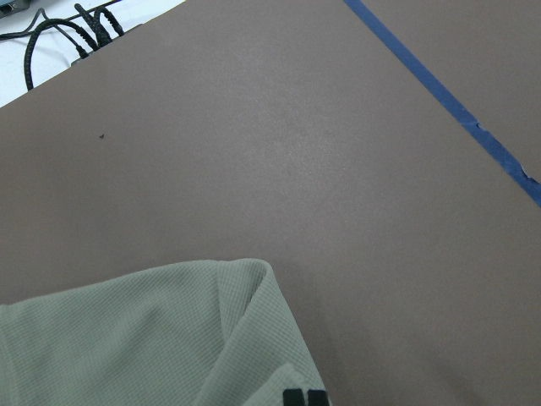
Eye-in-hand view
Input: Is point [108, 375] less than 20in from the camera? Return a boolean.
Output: true
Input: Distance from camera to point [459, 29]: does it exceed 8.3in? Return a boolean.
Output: true
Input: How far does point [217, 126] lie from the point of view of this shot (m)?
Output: around 0.279m
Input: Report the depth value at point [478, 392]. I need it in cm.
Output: around 19.8cm
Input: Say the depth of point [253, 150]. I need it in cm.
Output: around 26.8cm
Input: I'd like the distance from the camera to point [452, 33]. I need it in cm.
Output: around 27.8cm
